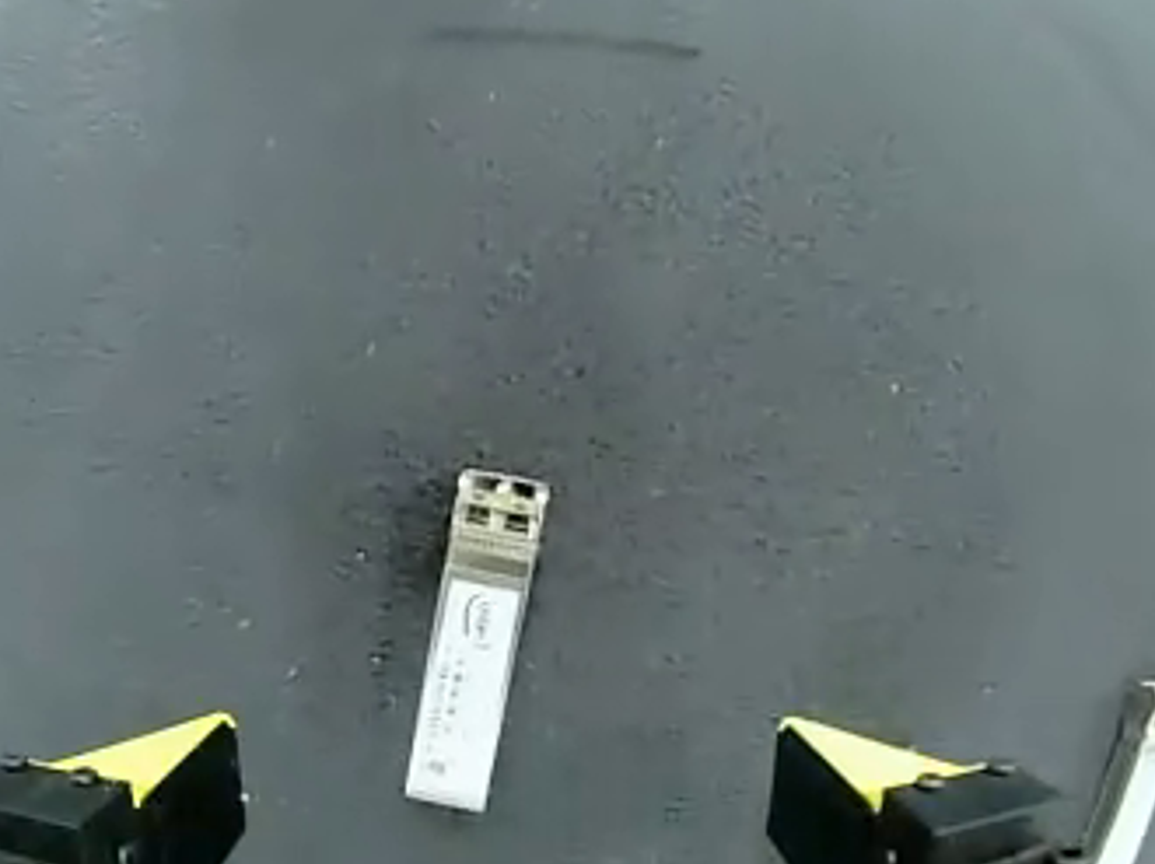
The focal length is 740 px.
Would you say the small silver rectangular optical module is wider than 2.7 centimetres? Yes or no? no
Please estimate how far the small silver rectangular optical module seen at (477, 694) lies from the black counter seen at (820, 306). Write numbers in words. nine centimetres
